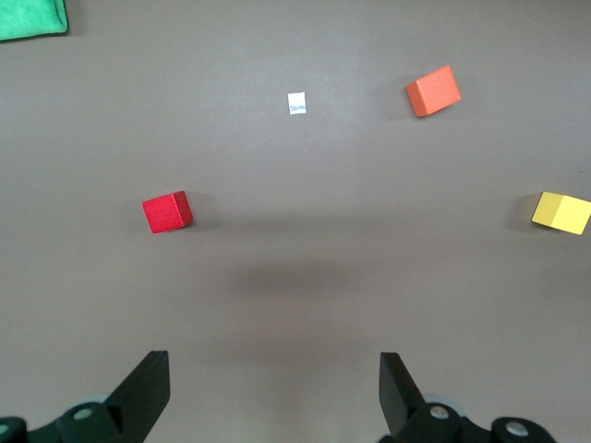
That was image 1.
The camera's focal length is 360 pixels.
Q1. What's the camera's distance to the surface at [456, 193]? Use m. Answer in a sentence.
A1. The distance from the camera to the surface at [456, 193] comes out to 0.561 m.

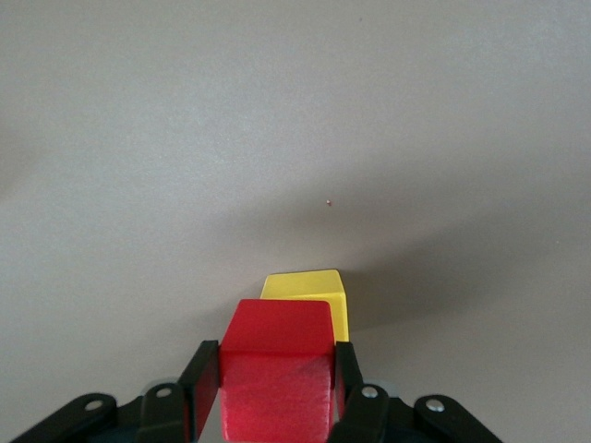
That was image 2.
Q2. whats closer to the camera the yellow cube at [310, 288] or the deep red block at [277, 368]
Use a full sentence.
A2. The nearer to the camera, of the yellow cube at [310, 288] and the deep red block at [277, 368], is the deep red block.

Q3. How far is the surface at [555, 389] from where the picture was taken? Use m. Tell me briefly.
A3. The scene depth at the surface at [555, 389] is 0.270 m.

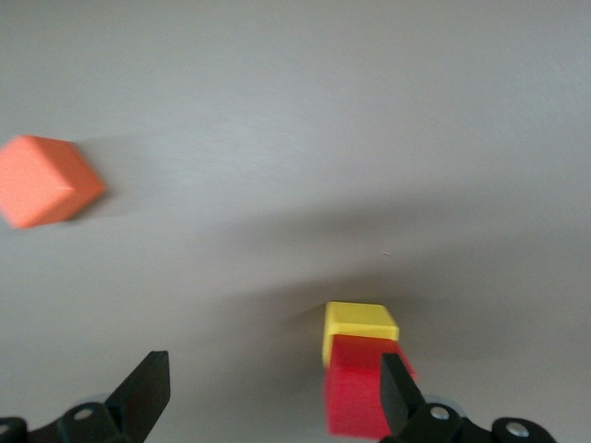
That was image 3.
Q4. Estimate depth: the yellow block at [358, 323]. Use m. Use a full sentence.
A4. The yellow block at [358, 323] appears at a camera distance of 0.277 m.

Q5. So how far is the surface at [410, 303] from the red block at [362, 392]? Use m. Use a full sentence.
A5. The surface at [410, 303] and the red block at [362, 392] sit about 0.120 m from each other.

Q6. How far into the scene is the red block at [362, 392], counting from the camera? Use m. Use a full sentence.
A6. In this image, the depth of the red block at [362, 392] is roughly 0.222 m.

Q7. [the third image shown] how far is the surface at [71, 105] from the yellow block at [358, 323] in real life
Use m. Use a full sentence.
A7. The distance separating the yellow block at [358, 323] and the surface at [71, 105] is roughly 0.291 m.

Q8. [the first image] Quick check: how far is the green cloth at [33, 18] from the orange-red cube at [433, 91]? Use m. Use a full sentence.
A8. The direct distance between the green cloth at [33, 18] and the orange-red cube at [433, 91] works out to 0.547 m.

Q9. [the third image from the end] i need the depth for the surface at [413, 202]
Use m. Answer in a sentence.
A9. The distance from the camera to the surface at [413, 202] comes out to 0.563 m.

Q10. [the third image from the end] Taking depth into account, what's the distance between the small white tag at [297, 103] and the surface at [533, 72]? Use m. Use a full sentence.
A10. The small white tag at [297, 103] and the surface at [533, 72] sit about 0.350 m from each other.

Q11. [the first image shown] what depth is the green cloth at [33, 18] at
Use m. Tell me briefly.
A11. The green cloth at [33, 18] sits 0.480 m from the camera.

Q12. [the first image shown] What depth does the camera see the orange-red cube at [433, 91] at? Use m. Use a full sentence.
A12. The distance from the camera to the orange-red cube at [433, 91] is 0.477 m.

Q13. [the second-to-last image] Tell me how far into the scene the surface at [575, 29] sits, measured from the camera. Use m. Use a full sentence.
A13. The z-distance from the camera to the surface at [575, 29] is 0.231 m.

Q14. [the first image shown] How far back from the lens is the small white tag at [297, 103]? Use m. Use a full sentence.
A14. The picture puts the small white tag at [297, 103] at a depth of 0.527 m.

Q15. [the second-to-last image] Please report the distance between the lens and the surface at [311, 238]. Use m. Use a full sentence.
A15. From the lens, the surface at [311, 238] is about 0.246 m away.

